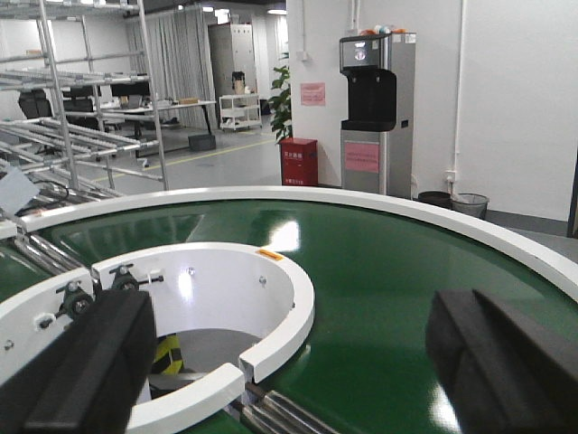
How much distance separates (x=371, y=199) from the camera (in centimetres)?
142.9

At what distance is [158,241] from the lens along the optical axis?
125.4 centimetres

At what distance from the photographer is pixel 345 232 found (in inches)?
49.05

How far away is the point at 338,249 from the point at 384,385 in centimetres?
50.3

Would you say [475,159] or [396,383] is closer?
[396,383]

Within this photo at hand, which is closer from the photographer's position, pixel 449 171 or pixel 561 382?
pixel 561 382

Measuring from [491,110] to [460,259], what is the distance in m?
2.26

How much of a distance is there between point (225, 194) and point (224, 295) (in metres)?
0.56

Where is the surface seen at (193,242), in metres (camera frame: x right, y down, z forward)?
(-0.237, 0.102, 1.131)

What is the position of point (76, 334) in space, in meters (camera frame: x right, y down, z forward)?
(-0.048, 0.030, 0.102)

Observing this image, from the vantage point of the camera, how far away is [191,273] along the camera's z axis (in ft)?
3.65

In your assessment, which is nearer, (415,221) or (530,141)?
(415,221)

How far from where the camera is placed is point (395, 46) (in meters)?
2.94

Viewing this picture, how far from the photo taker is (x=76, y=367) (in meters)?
0.09

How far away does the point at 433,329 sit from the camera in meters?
0.12

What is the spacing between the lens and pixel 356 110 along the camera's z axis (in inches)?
126.76

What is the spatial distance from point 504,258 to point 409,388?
0.53m
